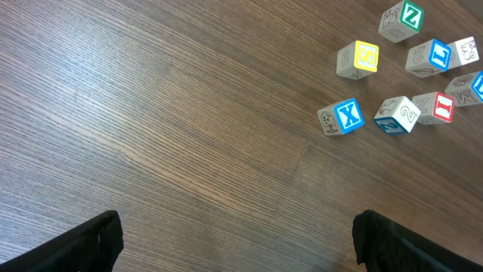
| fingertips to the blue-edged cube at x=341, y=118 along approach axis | 159 millimeters |
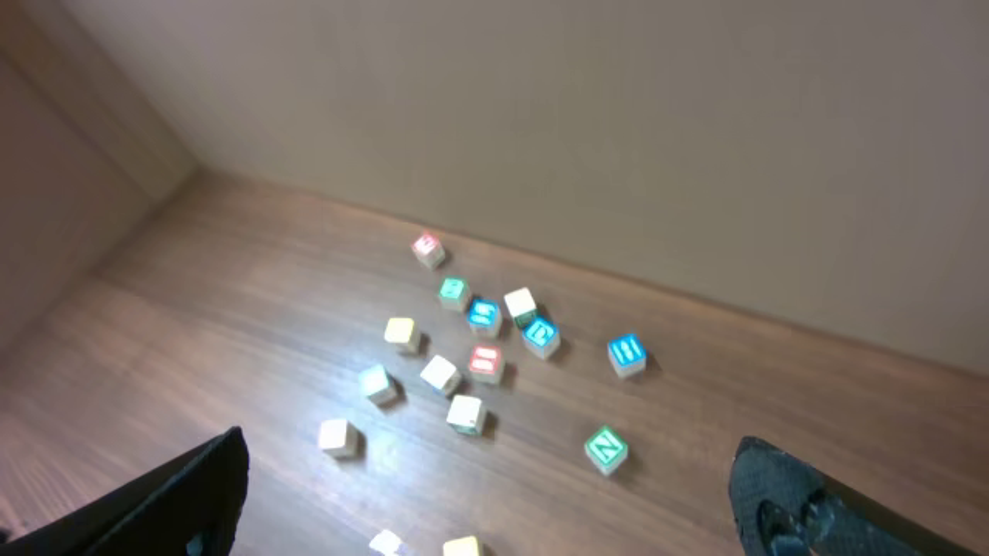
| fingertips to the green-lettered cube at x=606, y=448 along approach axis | 291 millimeters |
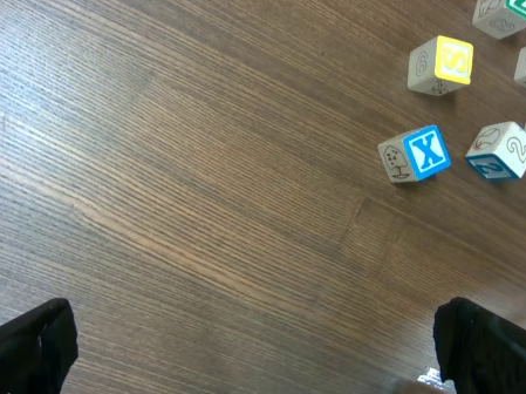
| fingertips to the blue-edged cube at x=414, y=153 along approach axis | 160 millimeters |
